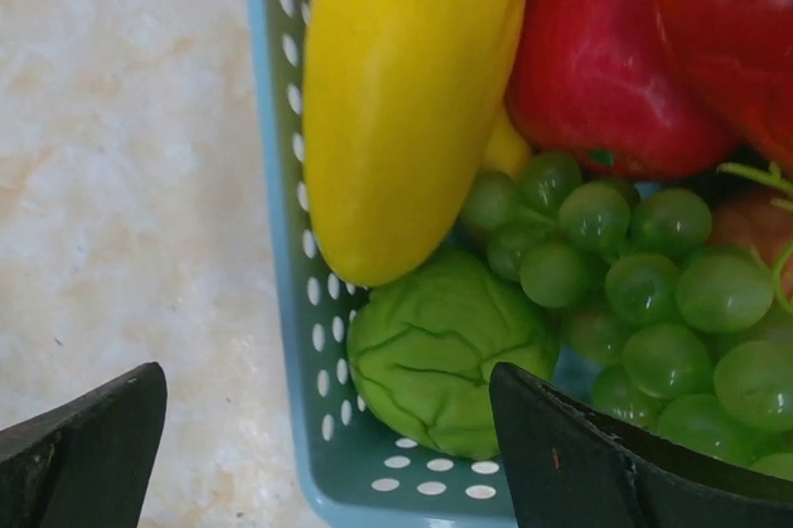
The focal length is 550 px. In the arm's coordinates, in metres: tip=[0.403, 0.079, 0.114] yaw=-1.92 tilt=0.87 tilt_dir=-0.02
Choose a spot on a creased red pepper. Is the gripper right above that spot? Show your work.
Creased red pepper: at (774, 52)
Where the gripper would land: (357, 361)
Error right in the image ≈ 0.093 m
Error up in the image ≈ 0.068 m
Image right, in the arm's axes = (cos(yaw), sin(yaw)) = (cos(-1.92), sin(-1.92)) = (-0.342, -0.940)
Image up, in the arm's axes = (-sin(yaw), cos(yaw)) = (0.940, -0.342)
Move = error right × image right + error up × image up = 0.093 × (-0.342, -0.940) + 0.068 × (0.940, -0.342) = (0.032, -0.111) m
Goal = tip + move = (0.403, 0.079) + (0.032, -0.111) = (0.435, -0.032) m
Length of the move = √(0.032² + (-0.111)²) = 0.116 m
Lined up (within 0.02 m)? 0.116 ≥ 0.02, so no
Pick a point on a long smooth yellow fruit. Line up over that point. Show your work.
Long smooth yellow fruit: at (410, 54)
Where the gripper would land: (357, 361)
Error right in the image ≈ 0.024 m
Error up in the image ≈ 0.079 m
Image right, in the arm's axes = (cos(yaw), sin(yaw)) = (cos(-1.92), sin(-1.92)) = (-0.342, -0.940)
Image up, in the arm's axes = (-sin(yaw), cos(yaw)) = (0.940, -0.342)
Move = error right × image right + error up × image up = 0.024 × (-0.342, -0.940) + 0.079 × (0.940, -0.342) = (0.066, -0.050) m
Goal = tip + move = (0.403, 0.079) + (0.066, -0.050) = (0.469, 0.029) m
Length of the move = √(0.066² + (-0.050)²) = 0.083 m
Already lined up (within 0.02 m)? 0.083 ≥ 0.02, so no
